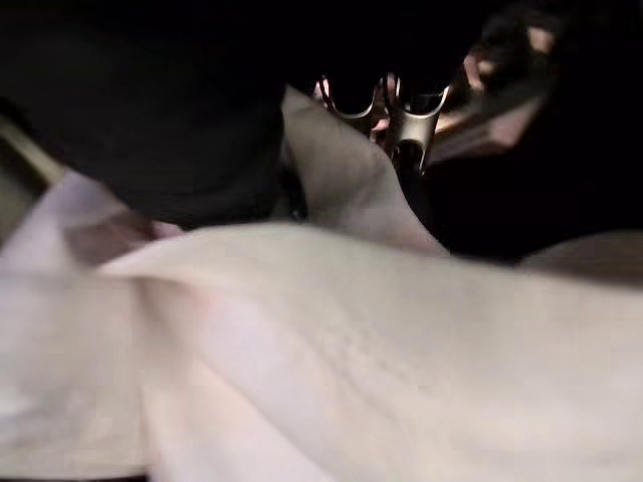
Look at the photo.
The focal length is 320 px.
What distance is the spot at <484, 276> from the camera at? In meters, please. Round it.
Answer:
~0.07 m
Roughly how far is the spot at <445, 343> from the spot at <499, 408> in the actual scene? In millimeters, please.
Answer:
~19 mm
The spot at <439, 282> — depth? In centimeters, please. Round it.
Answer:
~7 cm
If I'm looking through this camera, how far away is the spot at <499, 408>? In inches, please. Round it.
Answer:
~3 in
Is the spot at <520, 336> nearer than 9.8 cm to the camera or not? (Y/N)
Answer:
Y
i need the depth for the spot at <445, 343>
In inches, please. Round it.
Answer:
~3 in
